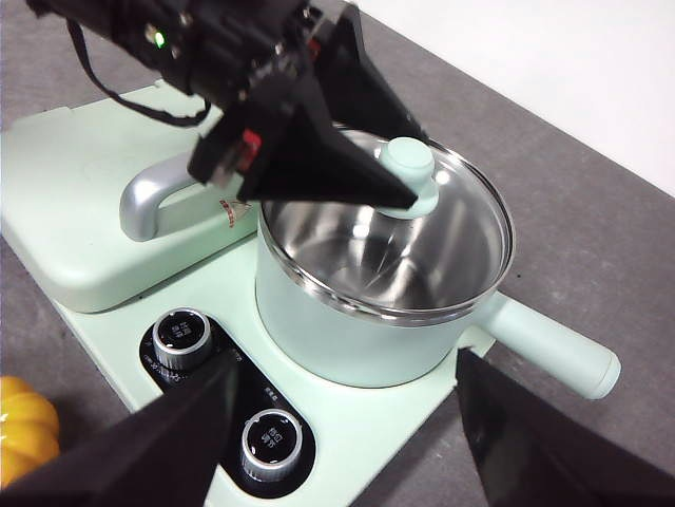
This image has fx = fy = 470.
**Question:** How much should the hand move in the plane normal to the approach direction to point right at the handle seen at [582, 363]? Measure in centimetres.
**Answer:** right: 13.6, down: 8.9

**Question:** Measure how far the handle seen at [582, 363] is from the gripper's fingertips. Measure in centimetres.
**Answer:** 20.8

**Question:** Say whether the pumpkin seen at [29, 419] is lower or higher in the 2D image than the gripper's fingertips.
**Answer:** lower

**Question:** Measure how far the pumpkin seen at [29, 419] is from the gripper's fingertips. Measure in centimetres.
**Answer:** 23.8

